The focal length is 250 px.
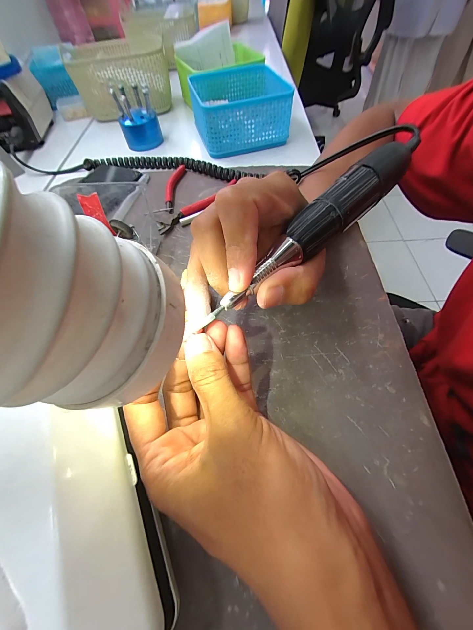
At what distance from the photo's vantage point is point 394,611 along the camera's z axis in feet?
0.283

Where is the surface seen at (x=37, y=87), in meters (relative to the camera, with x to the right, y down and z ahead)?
(-0.350, -0.401, 0.434)

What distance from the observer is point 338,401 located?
177 mm

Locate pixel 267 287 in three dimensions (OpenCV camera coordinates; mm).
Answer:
(16, -15, 130)

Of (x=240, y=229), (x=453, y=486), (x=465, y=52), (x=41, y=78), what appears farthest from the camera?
(x=465, y=52)

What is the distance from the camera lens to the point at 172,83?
582mm

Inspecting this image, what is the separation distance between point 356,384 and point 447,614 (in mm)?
114

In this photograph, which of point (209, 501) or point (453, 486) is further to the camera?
point (453, 486)

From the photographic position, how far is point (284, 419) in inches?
6.78

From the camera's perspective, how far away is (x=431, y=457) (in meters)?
0.155

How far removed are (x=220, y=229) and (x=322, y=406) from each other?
138 millimetres

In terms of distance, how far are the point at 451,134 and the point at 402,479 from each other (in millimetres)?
300

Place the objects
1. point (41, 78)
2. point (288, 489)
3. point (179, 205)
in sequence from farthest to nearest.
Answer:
point (41, 78) → point (179, 205) → point (288, 489)

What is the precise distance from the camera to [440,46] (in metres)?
1.528

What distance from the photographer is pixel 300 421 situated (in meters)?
0.171

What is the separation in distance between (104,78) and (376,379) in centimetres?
60.0

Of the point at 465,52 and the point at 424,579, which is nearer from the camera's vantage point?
the point at 424,579

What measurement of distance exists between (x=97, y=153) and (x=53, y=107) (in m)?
0.109

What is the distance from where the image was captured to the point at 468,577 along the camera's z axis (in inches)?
4.99

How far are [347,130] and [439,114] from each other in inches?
3.33

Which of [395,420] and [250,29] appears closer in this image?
[395,420]

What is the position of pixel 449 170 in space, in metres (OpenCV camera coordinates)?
(0.215, -0.146, 0.250)

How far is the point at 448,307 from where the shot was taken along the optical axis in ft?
0.992
